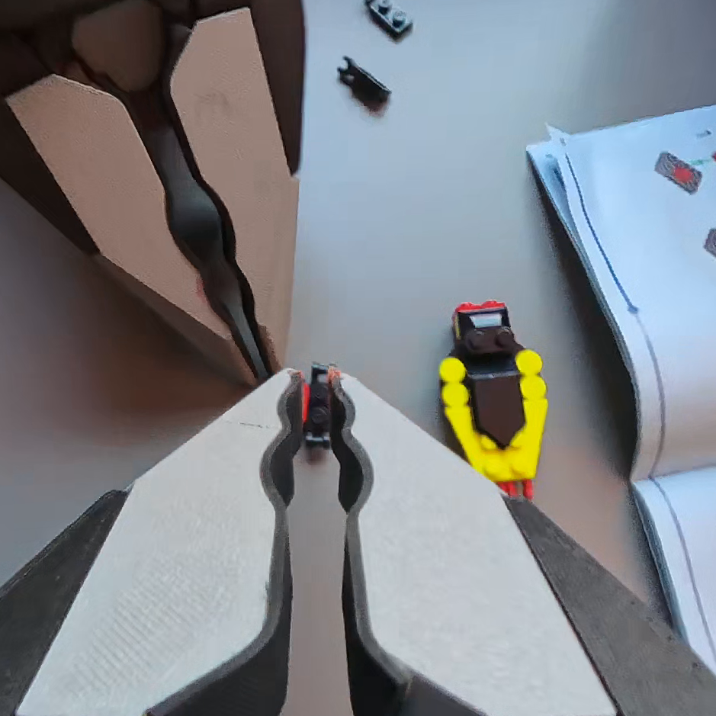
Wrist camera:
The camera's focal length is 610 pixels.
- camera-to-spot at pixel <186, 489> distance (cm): 9.3
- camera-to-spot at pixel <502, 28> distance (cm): 25.7
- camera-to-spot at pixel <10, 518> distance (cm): 19.4
